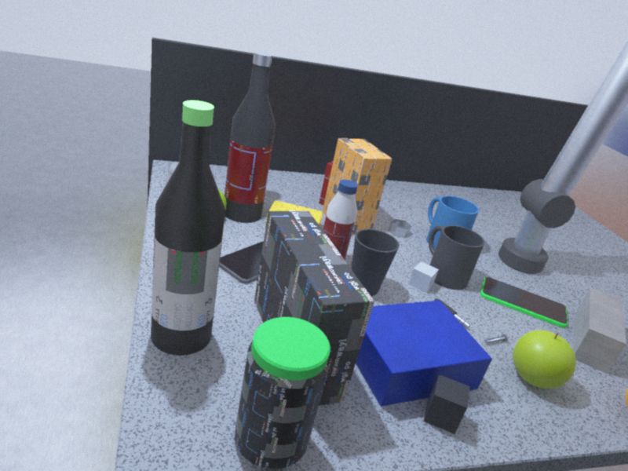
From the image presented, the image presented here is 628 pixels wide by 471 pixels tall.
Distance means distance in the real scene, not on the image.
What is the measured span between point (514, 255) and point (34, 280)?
5.156ft

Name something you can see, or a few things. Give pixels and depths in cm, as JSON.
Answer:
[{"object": "jar", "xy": [281, 392], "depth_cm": 43.6}, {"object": "bottle", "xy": [188, 242], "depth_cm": 52.7}, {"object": "phone", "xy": [524, 301], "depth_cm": 85.2}, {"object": "cube", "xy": [423, 276], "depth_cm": 82.6}]

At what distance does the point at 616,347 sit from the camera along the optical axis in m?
0.712

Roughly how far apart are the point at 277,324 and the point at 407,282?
1.399ft

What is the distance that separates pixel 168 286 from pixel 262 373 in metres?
0.179

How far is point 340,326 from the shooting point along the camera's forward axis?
51.8cm

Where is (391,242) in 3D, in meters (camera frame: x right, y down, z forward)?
(0.124, 0.011, 0.790)

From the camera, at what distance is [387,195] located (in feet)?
3.877

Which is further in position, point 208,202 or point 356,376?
point 356,376

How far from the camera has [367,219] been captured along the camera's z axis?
0.960 meters

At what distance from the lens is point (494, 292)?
2.825ft

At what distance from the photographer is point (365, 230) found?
79.3 cm

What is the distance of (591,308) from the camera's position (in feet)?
2.540

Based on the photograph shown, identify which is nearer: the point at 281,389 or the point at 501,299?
the point at 281,389

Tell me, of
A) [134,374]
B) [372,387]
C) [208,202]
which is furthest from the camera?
[372,387]

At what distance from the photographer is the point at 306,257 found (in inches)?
22.35

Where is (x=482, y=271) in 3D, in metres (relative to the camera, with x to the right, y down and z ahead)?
(0.321, 0.068, 0.938)

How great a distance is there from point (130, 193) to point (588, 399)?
7.211 feet
